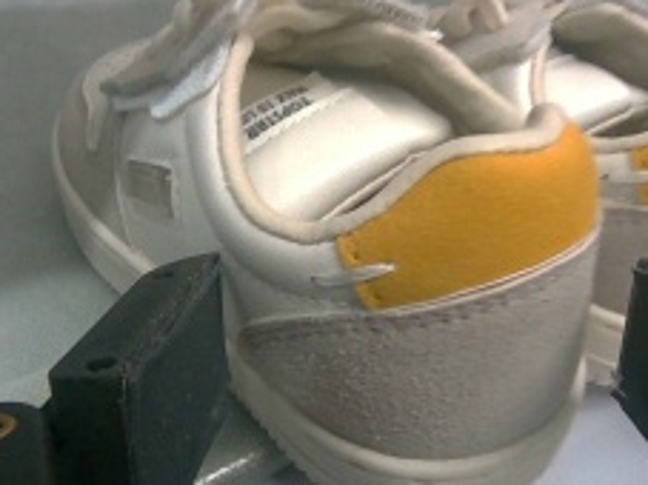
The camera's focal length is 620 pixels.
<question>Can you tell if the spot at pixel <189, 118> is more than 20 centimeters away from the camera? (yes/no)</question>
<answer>No</answer>
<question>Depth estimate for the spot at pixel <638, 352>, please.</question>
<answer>8.6 centimeters</answer>
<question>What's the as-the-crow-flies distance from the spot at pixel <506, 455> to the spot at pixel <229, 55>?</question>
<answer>7.9 centimeters</answer>
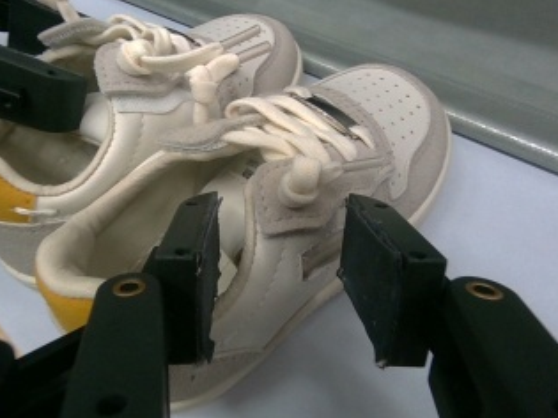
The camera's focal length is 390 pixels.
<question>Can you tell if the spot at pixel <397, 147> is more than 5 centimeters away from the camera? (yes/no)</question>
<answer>Yes</answer>
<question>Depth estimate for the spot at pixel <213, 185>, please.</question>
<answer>11.2 centimeters</answer>
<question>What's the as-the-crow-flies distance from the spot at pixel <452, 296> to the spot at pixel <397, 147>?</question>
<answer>7.7 centimeters</answer>
